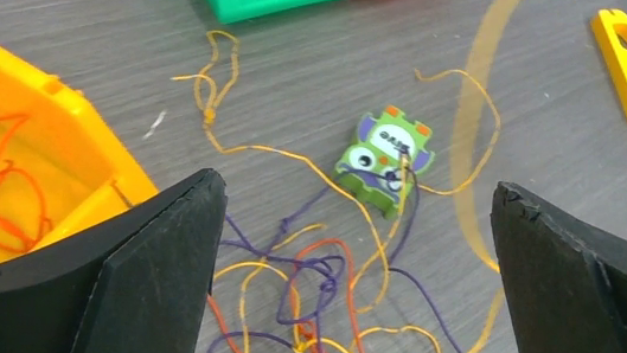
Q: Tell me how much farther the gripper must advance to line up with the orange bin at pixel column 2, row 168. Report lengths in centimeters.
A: 7.9 cm from the fingertips.
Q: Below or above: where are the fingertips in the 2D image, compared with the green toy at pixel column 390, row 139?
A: In the 2D image, the fingertips are below the green toy at pixel column 390, row 139.
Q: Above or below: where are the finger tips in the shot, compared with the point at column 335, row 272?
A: In the shot, the finger tips are above the point at column 335, row 272.
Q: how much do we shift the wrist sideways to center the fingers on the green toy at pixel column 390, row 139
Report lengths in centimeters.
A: It comes to 1.9 cm to the right.
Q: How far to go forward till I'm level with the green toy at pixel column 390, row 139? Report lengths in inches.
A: About 5.2 in along the axis.
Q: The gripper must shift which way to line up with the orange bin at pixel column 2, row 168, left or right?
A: Left, I think.
